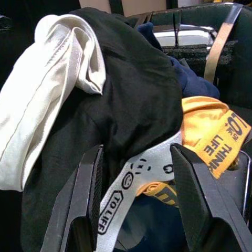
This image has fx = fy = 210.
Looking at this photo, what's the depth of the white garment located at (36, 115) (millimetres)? It's 158mm away.
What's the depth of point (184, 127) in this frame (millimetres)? I'd say 206mm.
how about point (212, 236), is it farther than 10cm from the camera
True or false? False
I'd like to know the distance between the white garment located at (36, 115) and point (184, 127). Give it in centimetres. About 13cm apart.
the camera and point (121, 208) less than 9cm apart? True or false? False
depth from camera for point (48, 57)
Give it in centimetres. 17cm.
